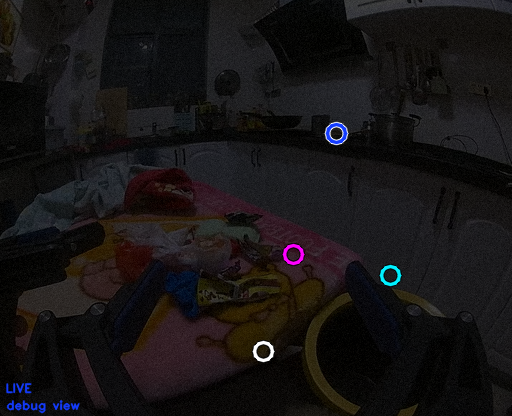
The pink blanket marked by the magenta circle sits 410mm from the camera.
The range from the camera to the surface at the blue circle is 994mm.
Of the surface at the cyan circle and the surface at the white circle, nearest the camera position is the surface at the white circle.
